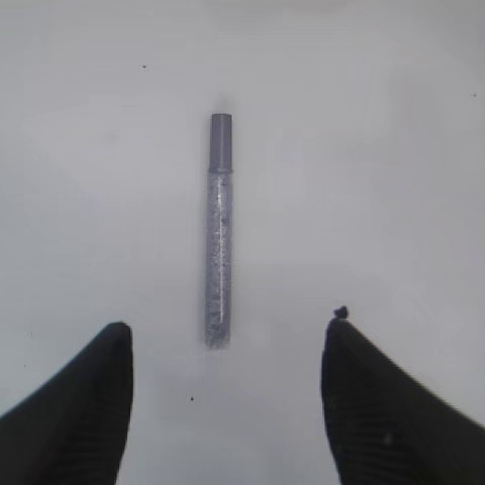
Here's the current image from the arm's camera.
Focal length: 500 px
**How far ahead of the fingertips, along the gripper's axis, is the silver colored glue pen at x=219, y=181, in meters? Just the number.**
0.161

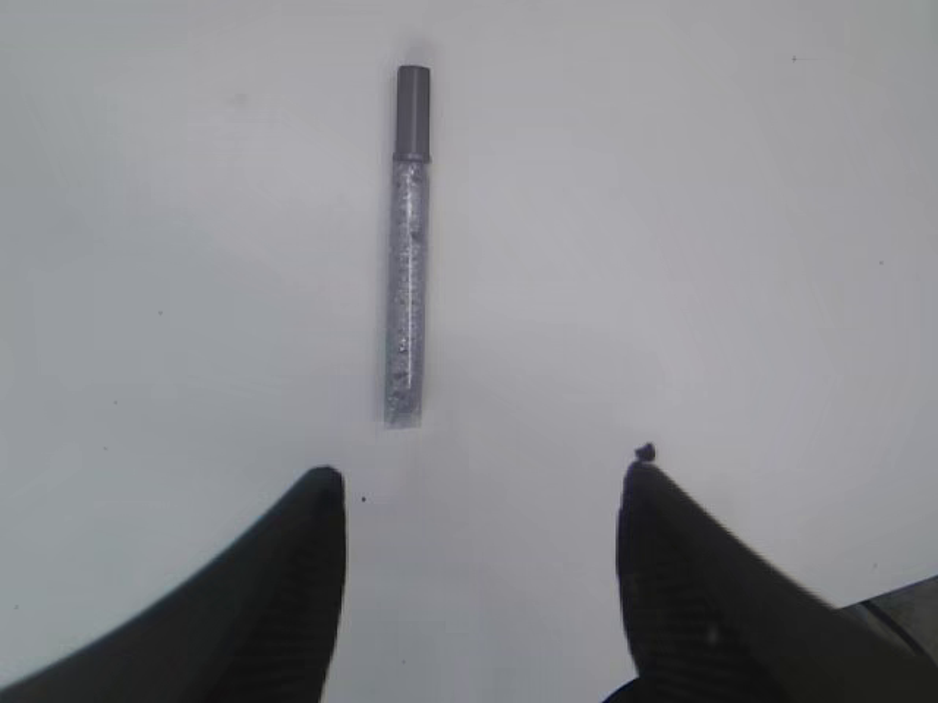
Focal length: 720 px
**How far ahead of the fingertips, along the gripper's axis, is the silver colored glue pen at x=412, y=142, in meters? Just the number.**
0.161

